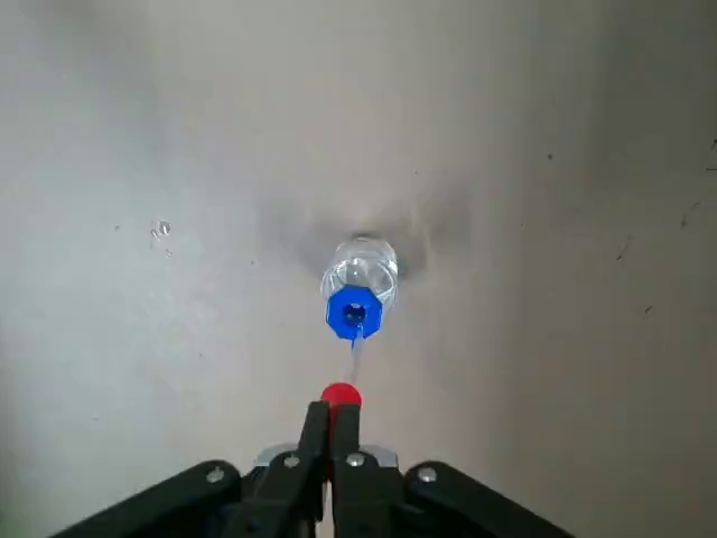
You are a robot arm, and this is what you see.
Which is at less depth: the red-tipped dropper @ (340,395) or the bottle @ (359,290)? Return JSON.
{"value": "red-tipped dropper"}
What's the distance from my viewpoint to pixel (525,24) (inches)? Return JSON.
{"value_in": 11.9}
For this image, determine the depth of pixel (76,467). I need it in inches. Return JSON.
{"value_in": 18.4}
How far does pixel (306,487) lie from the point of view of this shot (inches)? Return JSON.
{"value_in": 4.1}
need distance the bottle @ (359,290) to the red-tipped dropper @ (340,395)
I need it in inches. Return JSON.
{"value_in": 4.7}
